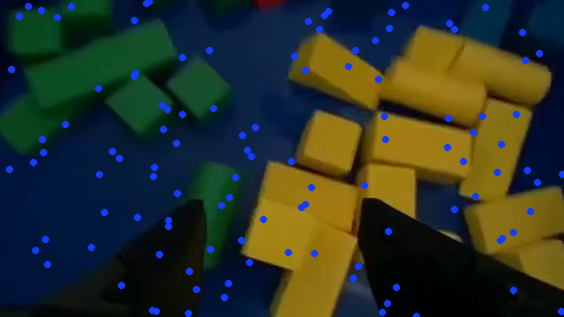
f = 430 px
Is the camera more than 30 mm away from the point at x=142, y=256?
Yes.
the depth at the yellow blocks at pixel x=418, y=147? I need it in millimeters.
268 mm.
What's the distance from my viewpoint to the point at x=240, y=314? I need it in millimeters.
259 mm.
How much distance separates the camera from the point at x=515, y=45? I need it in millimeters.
307 mm.
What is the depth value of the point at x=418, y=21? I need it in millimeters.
321 mm.
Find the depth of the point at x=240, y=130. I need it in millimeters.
286 mm.
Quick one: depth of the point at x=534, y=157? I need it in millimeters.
306 mm.
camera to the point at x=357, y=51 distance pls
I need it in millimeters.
311 mm.
